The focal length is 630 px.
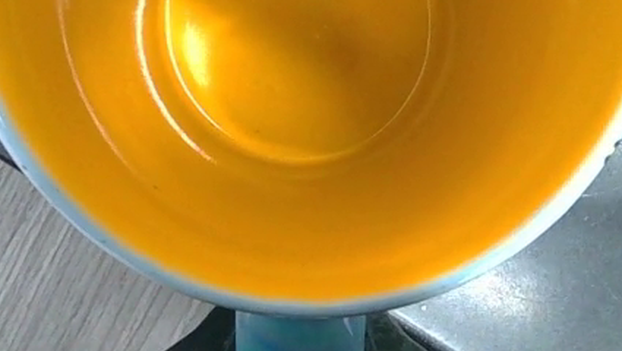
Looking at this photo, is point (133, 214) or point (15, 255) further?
point (15, 255)

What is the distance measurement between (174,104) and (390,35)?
0.051 m

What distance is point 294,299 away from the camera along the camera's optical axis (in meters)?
0.076

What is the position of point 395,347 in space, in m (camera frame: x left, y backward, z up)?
(-0.013, -0.099, -0.027)

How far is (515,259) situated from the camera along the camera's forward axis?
198mm

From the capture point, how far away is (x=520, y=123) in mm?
95

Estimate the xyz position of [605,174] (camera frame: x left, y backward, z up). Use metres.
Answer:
(-0.091, -0.195, 0.000)

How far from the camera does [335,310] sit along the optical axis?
0.248ft

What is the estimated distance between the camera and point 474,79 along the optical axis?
116 mm

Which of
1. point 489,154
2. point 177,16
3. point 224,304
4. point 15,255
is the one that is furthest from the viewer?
point 15,255

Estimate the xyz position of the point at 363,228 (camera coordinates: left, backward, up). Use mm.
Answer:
(-8, -98, -8)

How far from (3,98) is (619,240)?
7.24 inches

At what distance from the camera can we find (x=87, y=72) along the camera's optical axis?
10.1 centimetres

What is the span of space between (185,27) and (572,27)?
0.262ft

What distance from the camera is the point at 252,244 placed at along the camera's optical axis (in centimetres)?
9.1

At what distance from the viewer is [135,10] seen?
0.123m

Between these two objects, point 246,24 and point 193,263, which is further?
point 246,24

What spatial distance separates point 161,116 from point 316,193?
3.3 centimetres

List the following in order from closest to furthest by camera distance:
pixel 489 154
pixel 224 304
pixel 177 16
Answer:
1. pixel 224 304
2. pixel 489 154
3. pixel 177 16

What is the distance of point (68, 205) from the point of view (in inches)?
2.93

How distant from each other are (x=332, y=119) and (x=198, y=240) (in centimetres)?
6.5

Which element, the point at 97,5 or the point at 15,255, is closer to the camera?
the point at 97,5

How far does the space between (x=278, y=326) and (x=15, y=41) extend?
54mm
